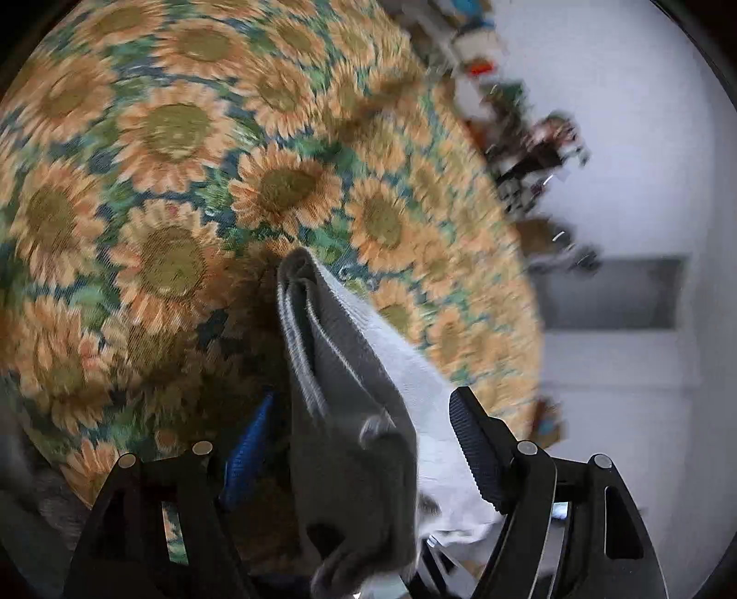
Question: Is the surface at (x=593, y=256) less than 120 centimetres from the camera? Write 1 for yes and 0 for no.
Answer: 0

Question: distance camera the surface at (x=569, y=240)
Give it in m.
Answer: It's roughly 2.108 metres from the lens.

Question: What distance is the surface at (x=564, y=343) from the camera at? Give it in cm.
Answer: That's 251.7 centimetres.

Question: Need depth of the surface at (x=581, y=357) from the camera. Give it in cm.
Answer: The surface at (x=581, y=357) sits about 268.3 centimetres away.

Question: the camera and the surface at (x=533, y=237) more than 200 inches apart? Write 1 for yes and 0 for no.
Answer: 0

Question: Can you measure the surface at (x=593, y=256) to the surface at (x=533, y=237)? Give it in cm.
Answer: Somewhere around 80.9 centimetres.

